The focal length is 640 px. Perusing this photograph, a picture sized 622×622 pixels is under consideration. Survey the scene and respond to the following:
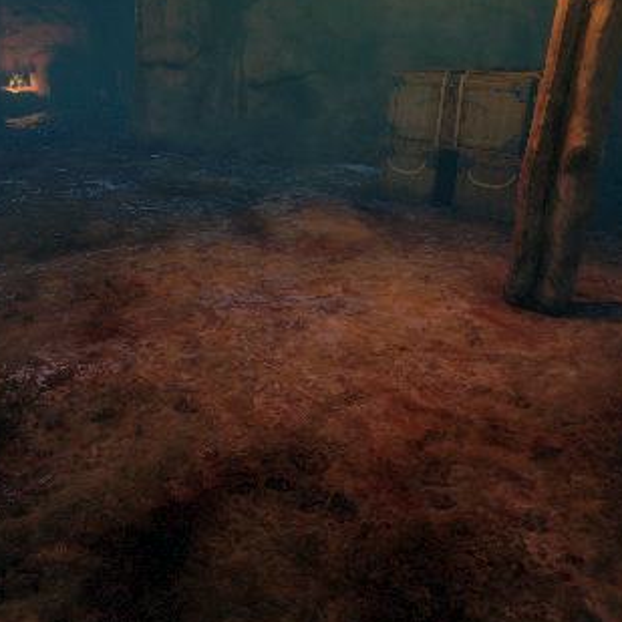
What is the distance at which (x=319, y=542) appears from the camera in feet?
9.84

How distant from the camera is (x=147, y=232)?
25.0 ft

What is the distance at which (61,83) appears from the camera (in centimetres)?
2136

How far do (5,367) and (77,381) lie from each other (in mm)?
560

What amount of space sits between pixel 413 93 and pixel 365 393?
5.96 metres

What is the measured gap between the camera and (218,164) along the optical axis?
1210cm

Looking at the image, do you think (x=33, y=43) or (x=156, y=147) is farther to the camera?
(x=33, y=43)

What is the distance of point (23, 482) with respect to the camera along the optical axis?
3.24m

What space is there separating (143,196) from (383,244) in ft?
12.6

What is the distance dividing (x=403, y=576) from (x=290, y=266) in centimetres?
413

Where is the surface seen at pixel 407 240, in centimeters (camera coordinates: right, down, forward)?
(109, -79, 769)

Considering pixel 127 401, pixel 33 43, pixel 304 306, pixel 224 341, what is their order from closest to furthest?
pixel 127 401 < pixel 224 341 < pixel 304 306 < pixel 33 43

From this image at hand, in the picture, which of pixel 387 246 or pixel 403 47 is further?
pixel 403 47

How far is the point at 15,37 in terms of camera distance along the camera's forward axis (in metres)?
20.7

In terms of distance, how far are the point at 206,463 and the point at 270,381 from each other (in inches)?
37.7

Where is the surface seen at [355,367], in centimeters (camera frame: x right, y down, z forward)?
(30, 41, 457)

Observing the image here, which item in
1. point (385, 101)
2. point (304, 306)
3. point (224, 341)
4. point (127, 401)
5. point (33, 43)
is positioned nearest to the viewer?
point (127, 401)

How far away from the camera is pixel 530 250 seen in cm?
560

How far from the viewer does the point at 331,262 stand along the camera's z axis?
22.2ft

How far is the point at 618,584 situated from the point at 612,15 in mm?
3881

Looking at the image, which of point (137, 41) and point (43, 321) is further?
point (137, 41)

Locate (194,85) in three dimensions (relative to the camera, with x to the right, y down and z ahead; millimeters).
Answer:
(-2324, -4340, 12766)

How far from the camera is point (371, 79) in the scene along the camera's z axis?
507 inches
